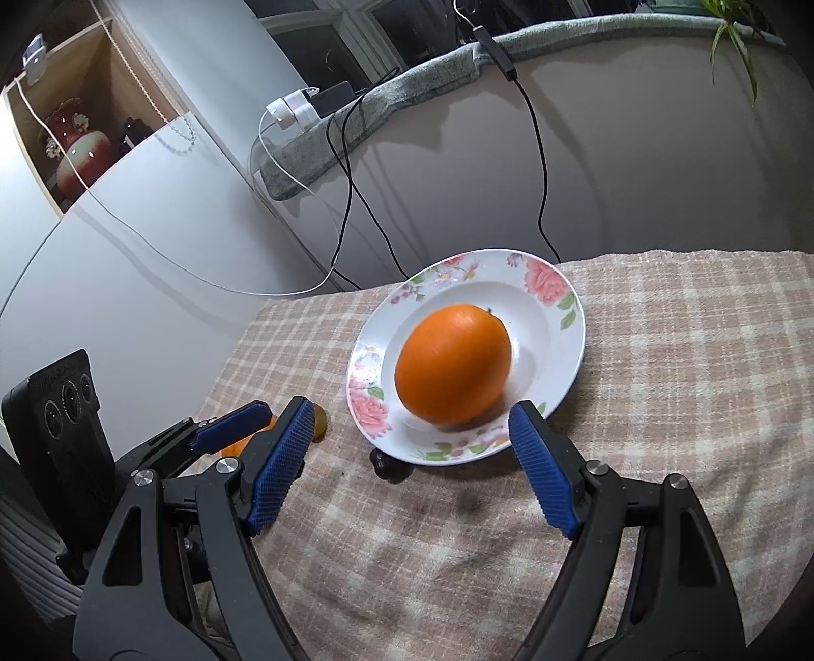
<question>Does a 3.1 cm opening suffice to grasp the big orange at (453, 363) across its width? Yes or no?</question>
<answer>no</answer>
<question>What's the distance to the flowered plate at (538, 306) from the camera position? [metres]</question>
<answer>0.209 m</answer>
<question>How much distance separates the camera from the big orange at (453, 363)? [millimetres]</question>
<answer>161 mm</answer>
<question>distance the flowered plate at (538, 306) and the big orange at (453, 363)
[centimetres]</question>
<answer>9.0 cm</answer>
